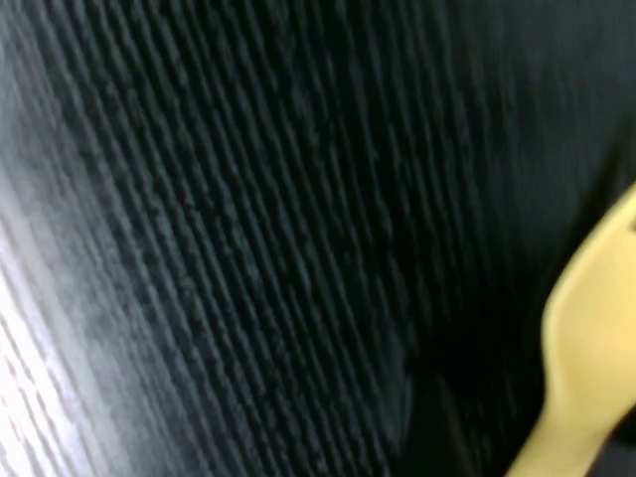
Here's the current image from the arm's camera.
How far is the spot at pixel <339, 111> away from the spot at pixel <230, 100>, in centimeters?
Around 2.0 centimeters
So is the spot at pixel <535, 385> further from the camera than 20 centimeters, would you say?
Nope
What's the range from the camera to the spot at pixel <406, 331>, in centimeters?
Around 12.3 centimeters
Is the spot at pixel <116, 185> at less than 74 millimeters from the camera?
Nope
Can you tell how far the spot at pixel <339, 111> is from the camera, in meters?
Around 0.112 meters
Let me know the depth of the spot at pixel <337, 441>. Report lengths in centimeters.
Around 12.9 centimeters
